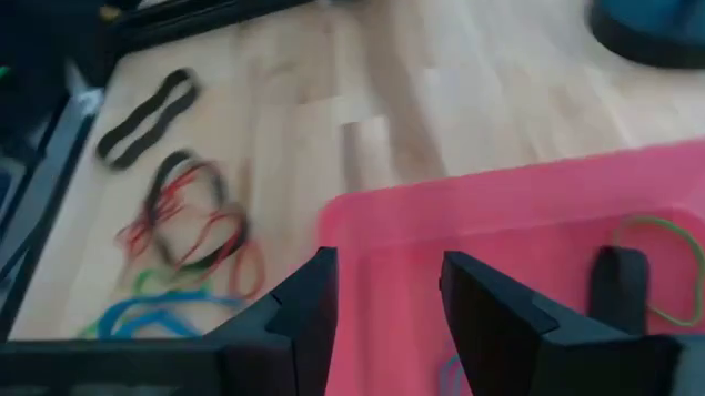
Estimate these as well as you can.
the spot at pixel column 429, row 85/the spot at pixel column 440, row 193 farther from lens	spot at pixel column 429, row 85
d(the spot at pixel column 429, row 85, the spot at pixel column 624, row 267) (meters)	0.222
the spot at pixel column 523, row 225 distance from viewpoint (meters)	0.254
